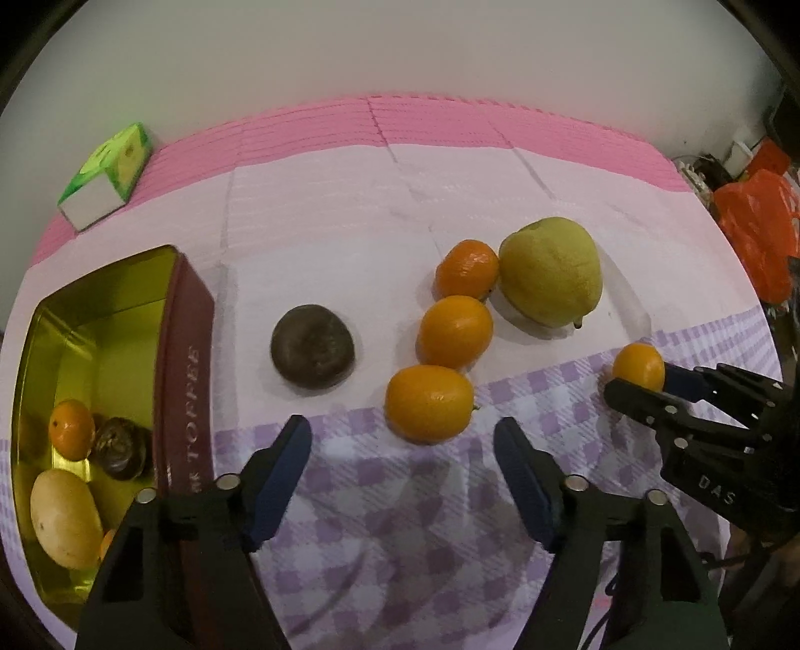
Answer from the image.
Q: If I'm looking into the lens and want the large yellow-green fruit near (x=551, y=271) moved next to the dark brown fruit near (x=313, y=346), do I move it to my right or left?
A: Right.
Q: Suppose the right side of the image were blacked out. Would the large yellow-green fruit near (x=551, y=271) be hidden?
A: Yes.
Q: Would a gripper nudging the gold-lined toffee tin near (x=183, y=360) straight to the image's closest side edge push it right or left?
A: Left.
